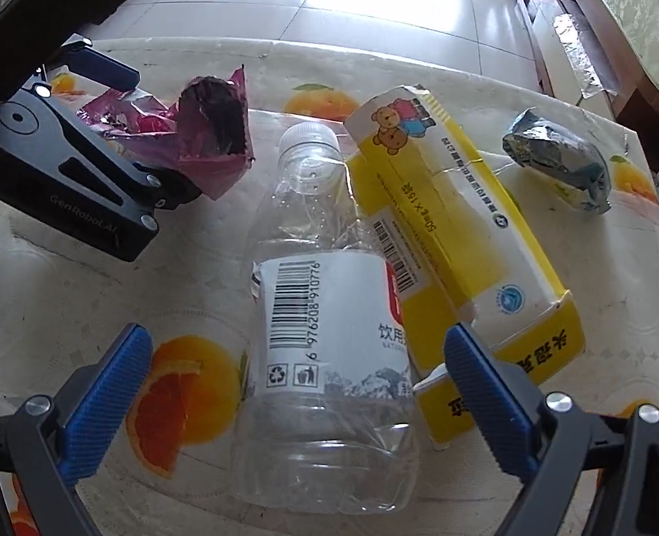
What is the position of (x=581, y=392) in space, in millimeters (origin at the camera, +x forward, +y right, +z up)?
(155, 134, -70)

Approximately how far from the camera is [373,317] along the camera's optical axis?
0.115 m

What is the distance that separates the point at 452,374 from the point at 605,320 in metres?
0.134

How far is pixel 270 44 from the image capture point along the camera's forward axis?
0.245 meters

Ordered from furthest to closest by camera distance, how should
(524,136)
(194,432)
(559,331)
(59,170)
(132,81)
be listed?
(132,81), (524,136), (194,432), (559,331), (59,170)

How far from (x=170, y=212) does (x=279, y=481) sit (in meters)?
0.151

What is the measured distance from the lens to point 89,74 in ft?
0.542

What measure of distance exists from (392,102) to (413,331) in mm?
103

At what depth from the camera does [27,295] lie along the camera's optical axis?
6.47 inches

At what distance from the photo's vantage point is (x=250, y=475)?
0.304 ft

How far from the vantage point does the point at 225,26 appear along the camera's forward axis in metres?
0.936

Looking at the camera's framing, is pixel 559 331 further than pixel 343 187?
No

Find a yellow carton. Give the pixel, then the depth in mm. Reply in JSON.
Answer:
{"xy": [469, 242], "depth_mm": 130}

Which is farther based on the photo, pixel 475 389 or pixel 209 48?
pixel 209 48

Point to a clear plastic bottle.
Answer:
[324, 362]

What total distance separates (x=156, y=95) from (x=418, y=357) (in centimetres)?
23.9

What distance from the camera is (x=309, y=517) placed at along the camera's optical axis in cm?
13.5

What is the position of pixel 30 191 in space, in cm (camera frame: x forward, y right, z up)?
(8.6, -9.3, 2.1)

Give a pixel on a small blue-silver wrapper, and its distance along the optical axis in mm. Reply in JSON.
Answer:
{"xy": [559, 158], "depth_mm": 166}

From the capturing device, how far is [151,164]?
148 millimetres
